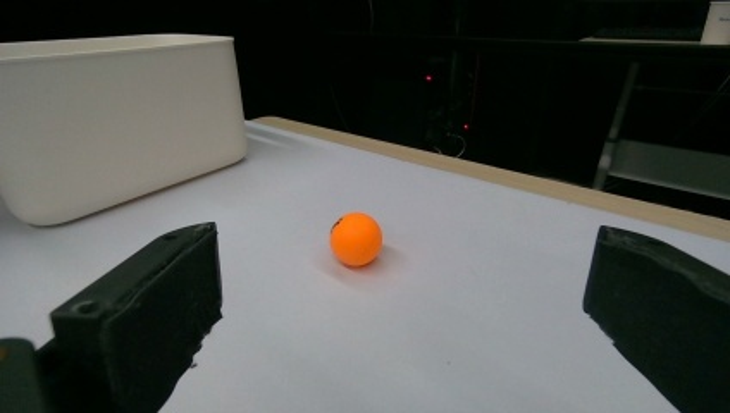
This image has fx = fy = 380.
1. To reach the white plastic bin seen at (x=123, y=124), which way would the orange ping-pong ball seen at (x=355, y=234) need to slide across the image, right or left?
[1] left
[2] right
1
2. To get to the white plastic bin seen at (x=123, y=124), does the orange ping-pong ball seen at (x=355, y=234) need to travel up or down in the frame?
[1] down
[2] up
2
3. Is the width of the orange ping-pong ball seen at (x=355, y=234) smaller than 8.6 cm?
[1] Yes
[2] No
1
